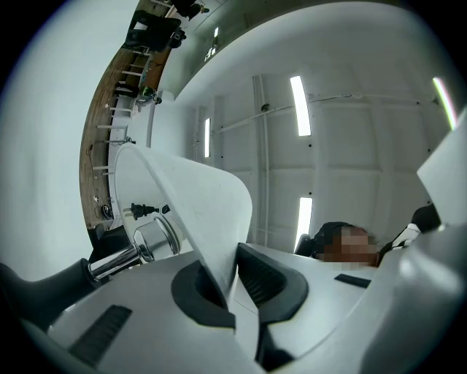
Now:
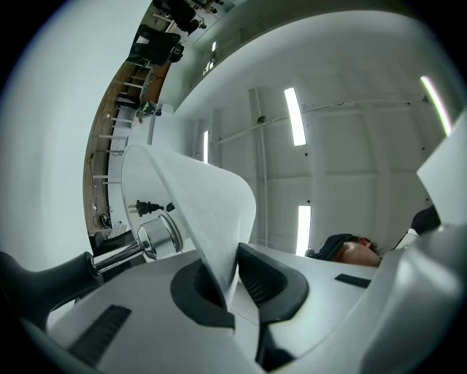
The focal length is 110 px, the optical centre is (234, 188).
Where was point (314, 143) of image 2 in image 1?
[319, 134]
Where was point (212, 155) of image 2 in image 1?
[214, 143]
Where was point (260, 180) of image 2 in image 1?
[262, 170]
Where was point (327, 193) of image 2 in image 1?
[329, 186]
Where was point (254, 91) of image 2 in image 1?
[258, 78]
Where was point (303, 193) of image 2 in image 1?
[305, 184]
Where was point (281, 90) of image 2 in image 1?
[286, 78]
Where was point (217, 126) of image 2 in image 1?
[218, 113]
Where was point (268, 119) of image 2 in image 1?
[272, 107]
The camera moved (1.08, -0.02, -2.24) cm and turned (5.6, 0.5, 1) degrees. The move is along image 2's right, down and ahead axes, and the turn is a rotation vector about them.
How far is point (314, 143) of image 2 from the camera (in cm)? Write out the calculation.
Match in image 1: (319, 134)
Lens distortion: too large to triangulate
Estimated depth ≈ 214.3 cm
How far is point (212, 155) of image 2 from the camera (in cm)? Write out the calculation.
Match in image 1: (214, 143)
Lens distortion: small
Corrected for the turn = (214, 143) rotated by (-5.6, -0.5, -1) degrees = (213, 155)
Parallax in x = 213 − 212 = 1 px, too small to triangulate
Estimated depth ≈ 373.1 cm
